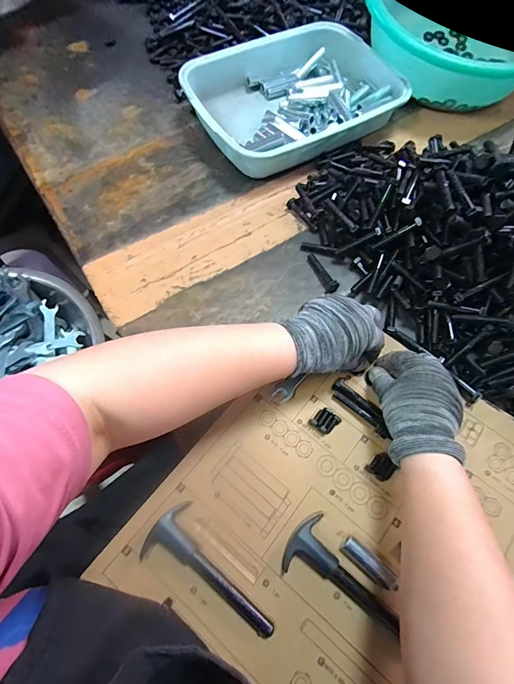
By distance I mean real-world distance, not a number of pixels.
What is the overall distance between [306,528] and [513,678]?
6.31 inches

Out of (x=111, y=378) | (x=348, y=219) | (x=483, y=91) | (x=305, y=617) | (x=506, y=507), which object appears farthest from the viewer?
(x=483, y=91)

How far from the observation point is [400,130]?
59.1 centimetres

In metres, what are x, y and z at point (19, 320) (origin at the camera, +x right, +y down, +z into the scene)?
(-0.392, -0.036, 0.585)

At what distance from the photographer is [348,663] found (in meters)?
0.294

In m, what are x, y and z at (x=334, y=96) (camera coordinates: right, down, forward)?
(0.123, -0.392, 0.566)

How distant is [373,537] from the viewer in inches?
13.20

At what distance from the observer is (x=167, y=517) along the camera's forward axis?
31.7cm

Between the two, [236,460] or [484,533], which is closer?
[484,533]

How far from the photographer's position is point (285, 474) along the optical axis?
353mm

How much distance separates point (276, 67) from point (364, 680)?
830 mm

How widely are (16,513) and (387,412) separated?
0.952 feet

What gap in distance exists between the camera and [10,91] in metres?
0.616

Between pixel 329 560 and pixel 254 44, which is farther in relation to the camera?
pixel 254 44

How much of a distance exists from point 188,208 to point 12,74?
1.497 feet

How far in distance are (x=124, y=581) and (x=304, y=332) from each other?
269mm

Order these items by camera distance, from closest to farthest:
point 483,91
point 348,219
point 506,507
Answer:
point 506,507, point 348,219, point 483,91

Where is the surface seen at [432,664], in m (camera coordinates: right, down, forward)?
(0.108, 0.199, 0.218)

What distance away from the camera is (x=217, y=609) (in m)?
0.306

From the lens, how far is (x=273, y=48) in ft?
1.978

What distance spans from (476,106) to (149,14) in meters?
0.672

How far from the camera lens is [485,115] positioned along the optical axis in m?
0.631

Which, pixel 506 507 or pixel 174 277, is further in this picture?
pixel 174 277
